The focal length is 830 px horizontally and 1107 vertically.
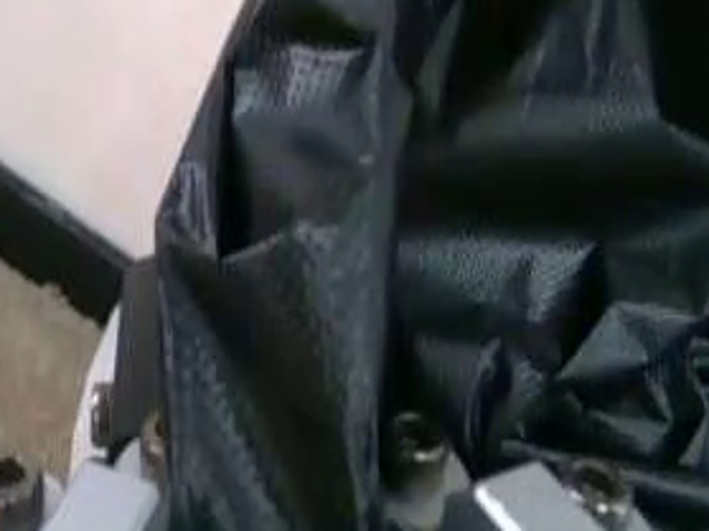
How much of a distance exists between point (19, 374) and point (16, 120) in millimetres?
123

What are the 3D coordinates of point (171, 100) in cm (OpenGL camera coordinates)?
(-10.9, 7.4, -48.3)

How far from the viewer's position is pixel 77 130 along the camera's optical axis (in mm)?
498

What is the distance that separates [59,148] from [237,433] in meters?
0.454

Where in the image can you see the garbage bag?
(555,133)

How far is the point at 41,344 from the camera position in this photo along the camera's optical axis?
51.7 cm

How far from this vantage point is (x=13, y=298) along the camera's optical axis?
0.523 metres

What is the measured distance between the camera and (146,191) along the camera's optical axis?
510 millimetres

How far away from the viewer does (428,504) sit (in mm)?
99

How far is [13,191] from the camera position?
51.4 centimetres

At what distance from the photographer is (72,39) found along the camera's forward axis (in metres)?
0.472

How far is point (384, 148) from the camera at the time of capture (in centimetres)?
9.9

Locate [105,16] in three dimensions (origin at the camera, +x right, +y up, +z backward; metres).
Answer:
(-0.145, 0.110, -0.464)
